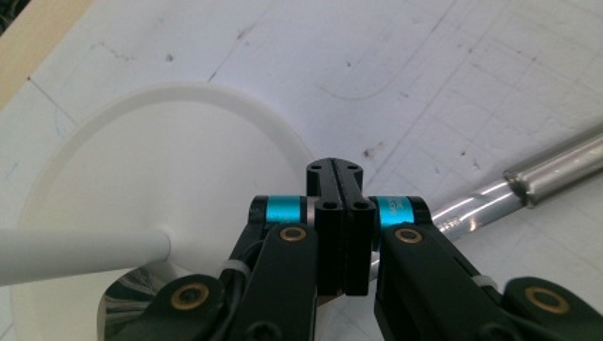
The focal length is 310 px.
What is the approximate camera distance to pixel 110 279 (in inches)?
7.31

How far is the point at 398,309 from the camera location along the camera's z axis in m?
0.06

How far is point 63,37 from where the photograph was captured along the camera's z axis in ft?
0.80

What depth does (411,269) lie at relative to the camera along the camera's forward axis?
0.194 ft

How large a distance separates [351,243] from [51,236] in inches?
4.45

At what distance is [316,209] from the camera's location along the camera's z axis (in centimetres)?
7.6

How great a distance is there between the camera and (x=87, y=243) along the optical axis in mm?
129

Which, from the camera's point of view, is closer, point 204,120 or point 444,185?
point 444,185

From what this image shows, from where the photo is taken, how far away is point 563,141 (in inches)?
6.41

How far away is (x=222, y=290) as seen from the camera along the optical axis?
5.7 cm

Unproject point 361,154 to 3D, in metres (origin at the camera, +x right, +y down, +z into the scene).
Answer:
(0.035, -0.010, 0.182)

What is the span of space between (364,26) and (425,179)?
10.5 centimetres

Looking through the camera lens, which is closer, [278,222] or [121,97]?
[278,222]

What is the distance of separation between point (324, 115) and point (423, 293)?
148 millimetres

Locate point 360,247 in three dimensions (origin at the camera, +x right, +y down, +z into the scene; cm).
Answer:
(1.5, 1.9, 7.6)

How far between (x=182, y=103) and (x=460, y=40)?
176 mm

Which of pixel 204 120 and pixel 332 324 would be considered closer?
pixel 332 324
